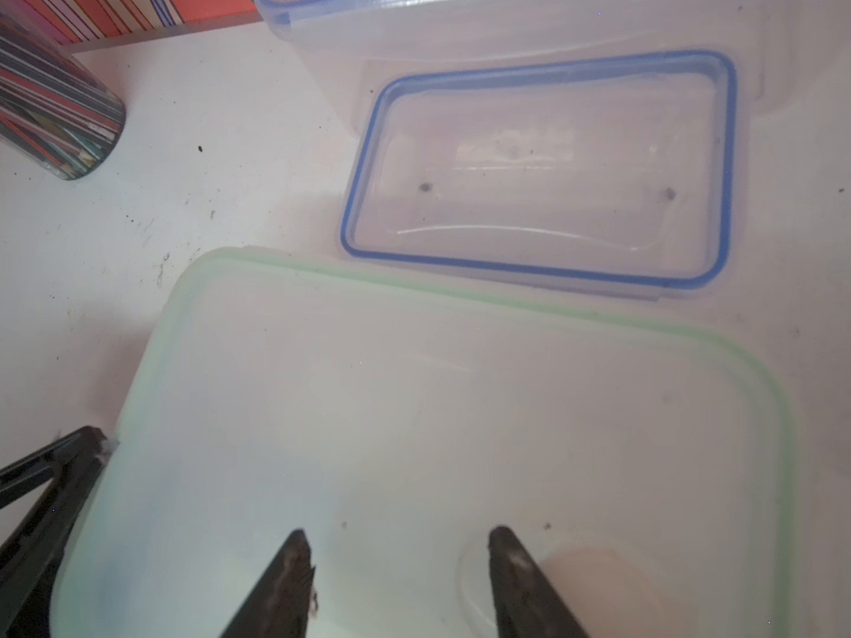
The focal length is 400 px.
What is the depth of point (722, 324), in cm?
15.5
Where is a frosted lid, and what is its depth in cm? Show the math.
Position in the image: (555, 176)
Edge pixels: (357, 161), (732, 175)
Size in the image = sqrt((732 - 357)^2 + (175 - 161)^2) = 375 px
True size ≈ 18.6 cm
Distance from the camera = focal length * true size / size in the image = 400 * 18.6 / 375 = 19.8 cm
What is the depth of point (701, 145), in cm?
17.8
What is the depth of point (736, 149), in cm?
17.3
